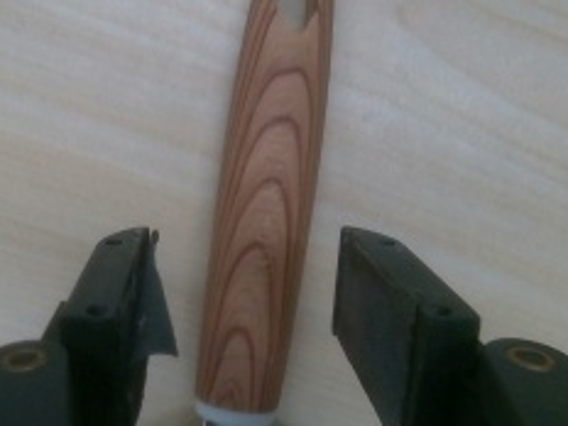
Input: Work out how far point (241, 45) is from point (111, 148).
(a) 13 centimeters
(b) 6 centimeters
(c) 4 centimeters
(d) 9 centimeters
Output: (c)
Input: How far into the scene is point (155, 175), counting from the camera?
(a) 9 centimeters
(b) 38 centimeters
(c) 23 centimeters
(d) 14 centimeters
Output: (d)
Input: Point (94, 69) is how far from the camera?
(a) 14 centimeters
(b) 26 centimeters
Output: (a)
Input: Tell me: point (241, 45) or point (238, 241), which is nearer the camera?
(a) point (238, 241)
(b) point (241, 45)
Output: (a)
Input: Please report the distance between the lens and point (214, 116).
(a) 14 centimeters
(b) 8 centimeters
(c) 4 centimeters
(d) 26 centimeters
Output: (a)
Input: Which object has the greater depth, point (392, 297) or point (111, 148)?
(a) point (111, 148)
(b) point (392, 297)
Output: (a)
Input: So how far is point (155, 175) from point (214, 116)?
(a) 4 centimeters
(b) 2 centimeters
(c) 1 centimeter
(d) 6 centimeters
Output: (b)
